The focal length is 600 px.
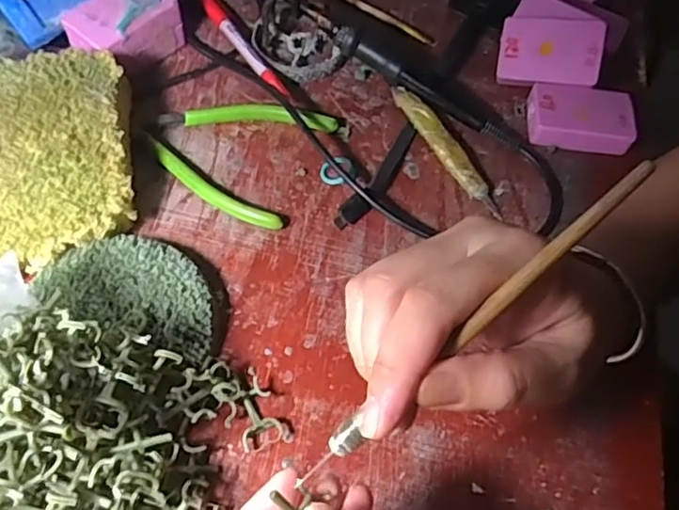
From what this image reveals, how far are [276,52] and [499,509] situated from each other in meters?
0.345

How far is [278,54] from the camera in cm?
45.5

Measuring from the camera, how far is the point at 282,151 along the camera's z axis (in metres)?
0.406

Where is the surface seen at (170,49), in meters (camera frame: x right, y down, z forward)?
(-0.123, -0.150, 0.439)

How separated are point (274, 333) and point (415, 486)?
11.0cm

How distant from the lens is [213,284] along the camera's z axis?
35.1cm

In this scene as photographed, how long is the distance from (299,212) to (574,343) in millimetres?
205

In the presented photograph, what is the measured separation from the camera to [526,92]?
0.441 metres

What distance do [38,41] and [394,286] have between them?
328 mm

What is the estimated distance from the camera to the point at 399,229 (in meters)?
0.375

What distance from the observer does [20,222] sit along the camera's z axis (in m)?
0.326

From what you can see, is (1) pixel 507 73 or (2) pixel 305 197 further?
(1) pixel 507 73

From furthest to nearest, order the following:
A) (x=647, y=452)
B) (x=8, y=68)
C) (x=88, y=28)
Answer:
(x=88, y=28), (x=8, y=68), (x=647, y=452)

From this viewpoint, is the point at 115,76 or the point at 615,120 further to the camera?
the point at 615,120

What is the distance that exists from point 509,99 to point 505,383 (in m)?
0.297

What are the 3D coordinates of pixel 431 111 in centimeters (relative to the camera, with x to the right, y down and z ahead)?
(6.3, -9.9, 41.4)

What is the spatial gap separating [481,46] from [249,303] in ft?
0.924

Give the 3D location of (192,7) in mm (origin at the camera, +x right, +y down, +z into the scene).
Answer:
(-113, -190, 459)

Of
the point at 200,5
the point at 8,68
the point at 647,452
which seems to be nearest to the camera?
the point at 647,452

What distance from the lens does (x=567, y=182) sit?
0.407m

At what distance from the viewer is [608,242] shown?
321mm

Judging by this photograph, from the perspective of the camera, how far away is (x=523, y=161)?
0.411 meters

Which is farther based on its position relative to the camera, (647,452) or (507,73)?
(507,73)
